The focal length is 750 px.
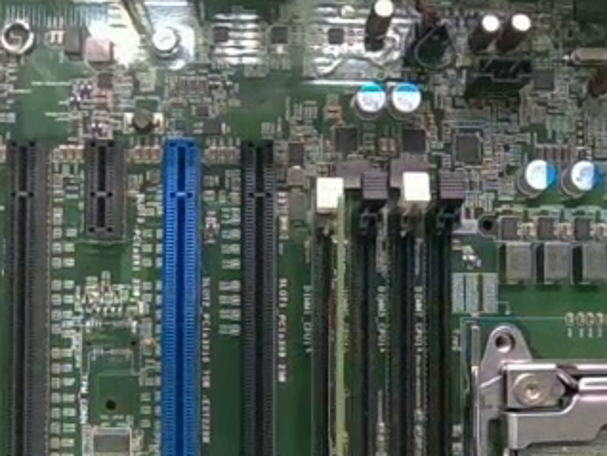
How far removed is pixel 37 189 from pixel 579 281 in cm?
15.3

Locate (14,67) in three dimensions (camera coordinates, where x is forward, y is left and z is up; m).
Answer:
(0.215, 0.081, 0.045)

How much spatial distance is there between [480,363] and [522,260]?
3.1cm

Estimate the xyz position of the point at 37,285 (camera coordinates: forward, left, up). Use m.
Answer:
(0.206, 0.073, -0.016)

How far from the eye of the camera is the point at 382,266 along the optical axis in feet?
0.687

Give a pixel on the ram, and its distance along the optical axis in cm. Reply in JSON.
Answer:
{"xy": [334, 416], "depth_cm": 20.1}

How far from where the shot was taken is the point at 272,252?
0.209 meters

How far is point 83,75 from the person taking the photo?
0.216 m

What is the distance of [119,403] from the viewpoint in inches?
8.00

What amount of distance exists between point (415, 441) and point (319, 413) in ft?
0.090

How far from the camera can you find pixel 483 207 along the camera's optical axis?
215 mm

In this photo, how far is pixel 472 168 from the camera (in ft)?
0.709

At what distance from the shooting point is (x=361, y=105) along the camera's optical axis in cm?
21.0

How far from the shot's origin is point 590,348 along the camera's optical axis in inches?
8.26

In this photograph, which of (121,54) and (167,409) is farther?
(121,54)

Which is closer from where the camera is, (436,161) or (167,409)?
(167,409)
